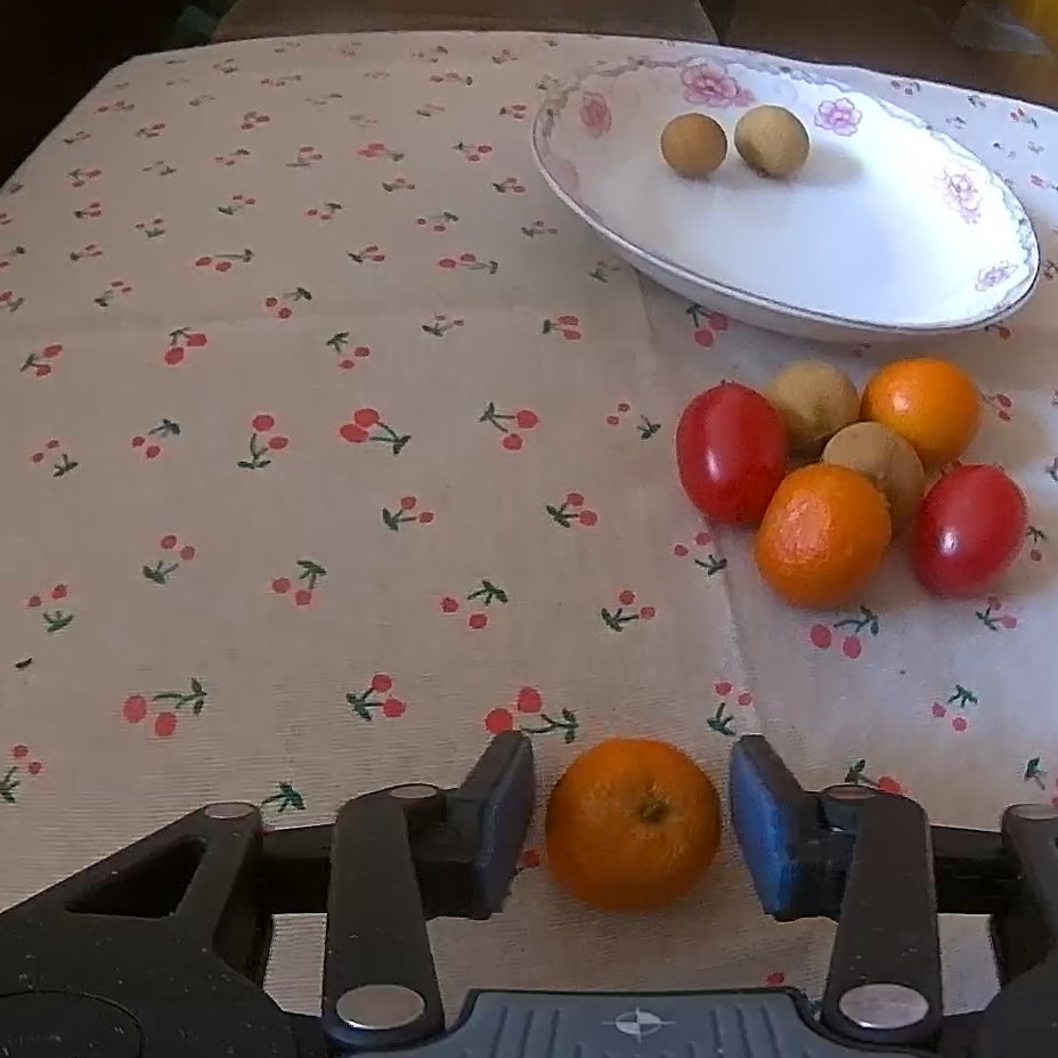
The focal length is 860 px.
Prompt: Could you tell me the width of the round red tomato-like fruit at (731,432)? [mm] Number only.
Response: 28

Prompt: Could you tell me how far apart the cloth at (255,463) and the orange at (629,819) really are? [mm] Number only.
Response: 136

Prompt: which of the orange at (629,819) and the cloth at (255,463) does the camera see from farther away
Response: cloth

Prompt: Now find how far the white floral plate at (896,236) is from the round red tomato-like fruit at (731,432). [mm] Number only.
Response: 158

